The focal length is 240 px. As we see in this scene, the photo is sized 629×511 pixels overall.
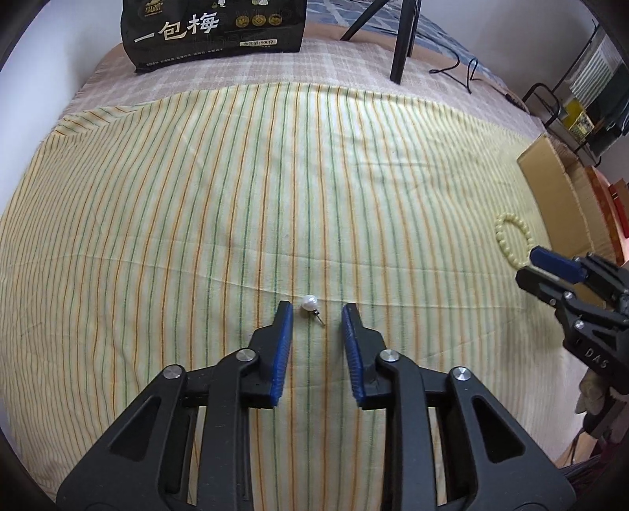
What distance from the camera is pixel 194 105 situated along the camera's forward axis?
0.551 ft

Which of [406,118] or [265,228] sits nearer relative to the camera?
[265,228]

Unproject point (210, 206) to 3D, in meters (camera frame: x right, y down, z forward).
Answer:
(-0.064, -0.026, 0.138)

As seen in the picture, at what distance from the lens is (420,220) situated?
0.521 ft

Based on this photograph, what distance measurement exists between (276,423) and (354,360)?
0.226 ft

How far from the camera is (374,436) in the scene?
10.6 centimetres

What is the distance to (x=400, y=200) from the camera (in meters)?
0.163

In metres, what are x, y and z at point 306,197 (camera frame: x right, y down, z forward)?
(-0.005, -0.032, 0.152)

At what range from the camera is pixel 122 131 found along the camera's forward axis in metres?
0.148

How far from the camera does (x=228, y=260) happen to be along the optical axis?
12.9 centimetres

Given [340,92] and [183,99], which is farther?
[340,92]

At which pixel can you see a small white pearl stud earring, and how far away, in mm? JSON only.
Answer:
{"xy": [309, 303], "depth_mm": 125}

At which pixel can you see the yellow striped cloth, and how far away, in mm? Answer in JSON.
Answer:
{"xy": [197, 197], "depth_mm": 139}

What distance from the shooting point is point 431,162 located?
0.604 feet

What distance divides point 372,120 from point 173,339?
0.733 ft

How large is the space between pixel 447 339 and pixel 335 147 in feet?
0.515

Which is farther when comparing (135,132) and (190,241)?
(135,132)

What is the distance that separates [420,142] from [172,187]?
0.206 meters

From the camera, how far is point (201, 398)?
0.189 feet

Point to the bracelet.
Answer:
(513, 240)
